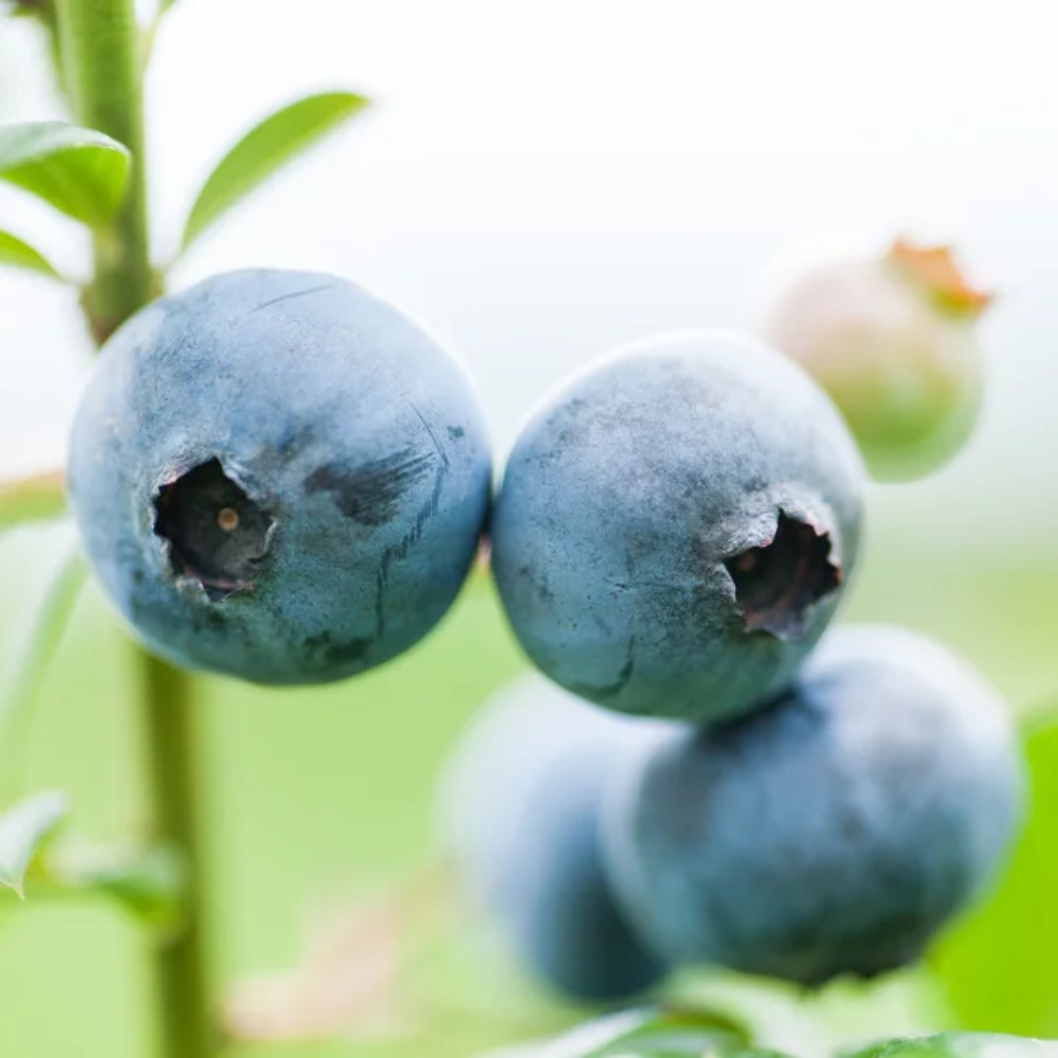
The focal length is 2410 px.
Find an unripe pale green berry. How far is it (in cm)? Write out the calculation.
Pixel: (889, 351)
Endpoints: (834, 258), (951, 457)
Apparent size = √((951 - 834)² + (457 - 258)²) = 231 px
True size ≈ 1.1 cm
Distance from the camera = focal length × true size / apparent size = 2410 × 1.1 / 231 = 11.5 cm
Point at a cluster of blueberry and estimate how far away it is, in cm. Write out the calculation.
Pixel: (612, 600)
Endpoints: (104, 353), (1007, 840)
Apparent size = √((1007 - 104)² + (840 - 353)²) = 1026 px
True size ≈ 3.9 cm
Distance from the camera = focal length × true size / apparent size = 2410 × 3.9 / 1026 = 9.2 cm
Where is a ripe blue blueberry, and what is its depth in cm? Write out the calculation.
Pixel: (277, 478)
Endpoints: (101, 358), (454, 598)
Apparent size = √((454 - 101)² + (598 - 358)²) = 427 px
True size ≈ 1.6 cm
Distance from the camera = focal length × true size / apparent size = 2410 × 1.6 / 427 = 9.0 cm
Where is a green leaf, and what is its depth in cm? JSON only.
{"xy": [268, 154], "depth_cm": 9.7}
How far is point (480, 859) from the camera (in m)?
0.137
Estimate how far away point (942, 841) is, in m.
0.104
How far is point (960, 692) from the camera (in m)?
0.107
